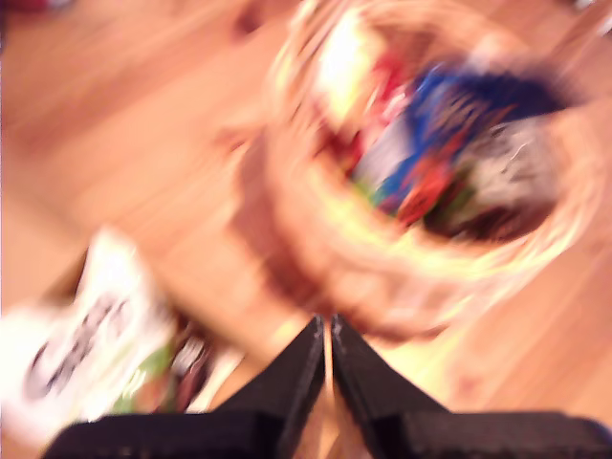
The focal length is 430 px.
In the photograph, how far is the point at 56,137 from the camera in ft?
1.201

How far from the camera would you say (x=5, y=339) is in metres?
0.230

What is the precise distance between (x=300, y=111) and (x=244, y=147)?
13.0cm

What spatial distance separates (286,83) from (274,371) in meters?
0.207

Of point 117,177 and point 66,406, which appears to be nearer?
point 66,406

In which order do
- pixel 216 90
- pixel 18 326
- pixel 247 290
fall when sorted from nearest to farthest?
pixel 18 326 → pixel 247 290 → pixel 216 90

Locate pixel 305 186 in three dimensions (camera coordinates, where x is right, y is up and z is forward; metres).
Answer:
(-0.004, 0.026, 0.235)

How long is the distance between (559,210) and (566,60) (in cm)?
30.5

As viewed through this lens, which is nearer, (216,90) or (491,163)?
(491,163)

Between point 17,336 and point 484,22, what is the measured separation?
0.508 meters

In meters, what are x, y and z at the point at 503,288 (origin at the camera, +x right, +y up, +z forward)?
(0.101, -0.028, 0.230)

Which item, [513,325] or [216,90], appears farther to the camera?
[216,90]

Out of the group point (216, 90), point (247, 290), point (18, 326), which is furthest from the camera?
point (216, 90)

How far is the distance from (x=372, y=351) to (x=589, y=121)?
0.435 m

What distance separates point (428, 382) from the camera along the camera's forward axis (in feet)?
1.030

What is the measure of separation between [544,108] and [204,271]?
0.255 meters

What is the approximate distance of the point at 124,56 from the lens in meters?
0.407

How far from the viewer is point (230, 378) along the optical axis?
296 millimetres

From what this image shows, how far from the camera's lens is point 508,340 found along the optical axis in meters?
0.332

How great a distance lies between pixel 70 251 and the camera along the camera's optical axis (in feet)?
0.849

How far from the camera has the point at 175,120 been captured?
1.256 ft

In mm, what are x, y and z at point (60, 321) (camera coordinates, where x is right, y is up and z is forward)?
(-142, -49, 245)

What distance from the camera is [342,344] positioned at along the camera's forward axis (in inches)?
4.28
